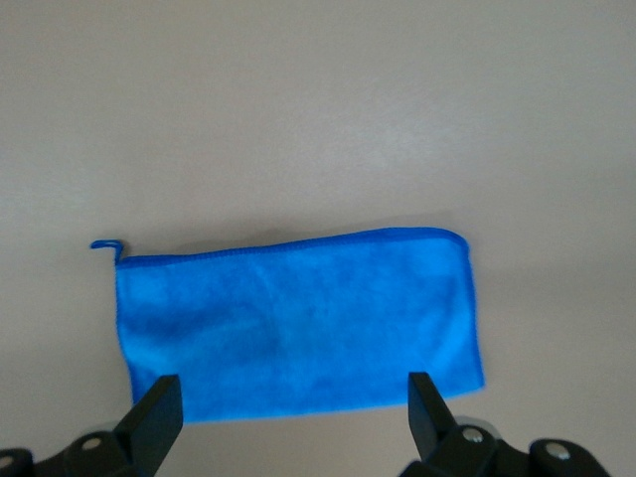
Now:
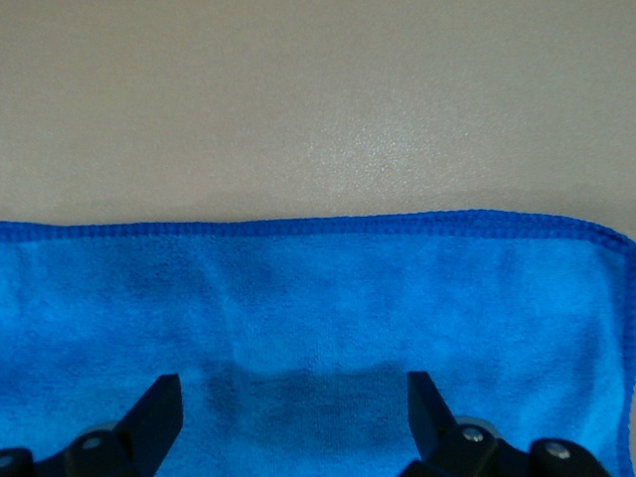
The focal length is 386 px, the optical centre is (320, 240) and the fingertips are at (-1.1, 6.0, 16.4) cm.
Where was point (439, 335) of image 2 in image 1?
[375, 291]
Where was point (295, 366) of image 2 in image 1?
[304, 312]
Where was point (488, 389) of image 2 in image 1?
[402, 315]
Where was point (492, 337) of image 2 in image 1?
[401, 290]
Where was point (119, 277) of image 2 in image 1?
[215, 277]
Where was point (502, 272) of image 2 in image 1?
[403, 258]
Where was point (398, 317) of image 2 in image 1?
[353, 284]
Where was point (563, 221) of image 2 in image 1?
[432, 228]
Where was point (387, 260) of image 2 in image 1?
[345, 257]
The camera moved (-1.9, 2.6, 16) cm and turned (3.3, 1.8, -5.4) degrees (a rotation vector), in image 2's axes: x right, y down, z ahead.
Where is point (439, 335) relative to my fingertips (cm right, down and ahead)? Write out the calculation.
In image 1: (375, 291)
Lens distortion: small
With the camera's turn undone = (375, 291) rotated by (-3.3, -1.8, 5.4) degrees = (357, 318)
Shift in x = 357 - 439 = -82 px
Pixels from centre = 357 - 320 = 37 px
Depth = (focal length · move right - pixels from centre · move ahead) / shift = (386 · (-1.9) - 37 · 16) / (-82) = (-733.4 - 592) / (-82) = -1325.4 / (-82) = 16.2 cm
Right of the camera = (x - centre x) · depth / focal length = (439 - 320) · 16.2 / 386 = 5.0 cm
Down from the camera = (y - centre y) · depth / focal length = (335 - 240) · 16.2 / 386 = 4.0 cm
From the fingertips = (right, down, depth) - fingertips = (5.0, 4.0, 16.2) - (-1.1, 6.0, 16.4) = (6.1, -2.0, -0.2) cm
Between the fingers? no
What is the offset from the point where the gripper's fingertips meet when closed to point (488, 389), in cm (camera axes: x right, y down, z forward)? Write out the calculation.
In image 1: (402, 315)
Lens distortion: small
With the camera's turn undone = (402, 315) rotated by (-3.3, -1.8, 5.4) degrees = (382, 345)
Shift in x = 382 - 488 = -106 px
Pixels from centre = 382 - 320 = 62 px
Depth = (focal length · move right - pixels from centre · move ahead) / shift = (386 · (-1.9) - 62 · 16) / (-106) = (-733.4 - 992) / (-106) = -1725.4 / (-106) = 16.3 cm
Right of the camera = (x - centre x) · depth / focal length = (488 - 320) · 16.3 / 386 = 7.1 cm
Down from the camera = (y - centre y) · depth / focal length = (389 - 240) · 16.3 / 386 = 6.3 cm
From the fingertips = (right, down, depth) - fingertips = (7.1, 6.3, 16.3) - (-1.1, 6.0, 16.4) = (8.2, 0.3, -0.1) cm
Between the fingers? no
